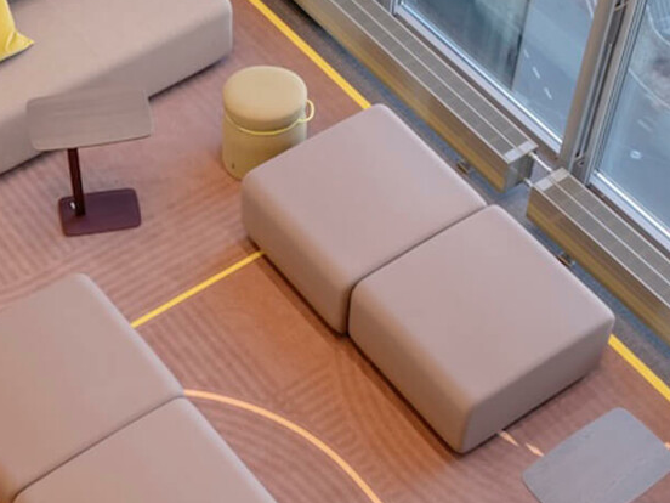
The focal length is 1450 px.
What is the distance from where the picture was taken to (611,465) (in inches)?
206

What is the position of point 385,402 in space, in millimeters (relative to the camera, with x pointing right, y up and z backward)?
(212, -639, -6131)

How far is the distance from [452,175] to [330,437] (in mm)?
1275

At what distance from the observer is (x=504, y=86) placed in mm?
7155

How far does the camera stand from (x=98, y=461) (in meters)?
5.36

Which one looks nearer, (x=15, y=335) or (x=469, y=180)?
(x=15, y=335)

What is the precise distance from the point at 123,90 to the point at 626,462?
8.76ft

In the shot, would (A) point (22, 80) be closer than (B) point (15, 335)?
No

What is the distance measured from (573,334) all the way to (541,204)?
100cm

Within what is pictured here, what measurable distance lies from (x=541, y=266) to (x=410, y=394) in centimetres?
75

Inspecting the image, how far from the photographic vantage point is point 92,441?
544cm

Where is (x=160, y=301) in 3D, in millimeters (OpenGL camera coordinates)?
(-777, -224, -6436)

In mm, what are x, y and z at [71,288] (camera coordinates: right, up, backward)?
(-1078, -150, -5871)

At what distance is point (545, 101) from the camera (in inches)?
274

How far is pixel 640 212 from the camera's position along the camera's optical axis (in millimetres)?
6631

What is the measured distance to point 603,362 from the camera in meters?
6.35

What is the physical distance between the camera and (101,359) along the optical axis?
18.5 feet

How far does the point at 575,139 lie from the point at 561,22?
0.52m

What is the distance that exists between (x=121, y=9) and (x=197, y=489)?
2758 mm

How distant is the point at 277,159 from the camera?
6403 mm

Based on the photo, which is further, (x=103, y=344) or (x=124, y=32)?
(x=124, y=32)
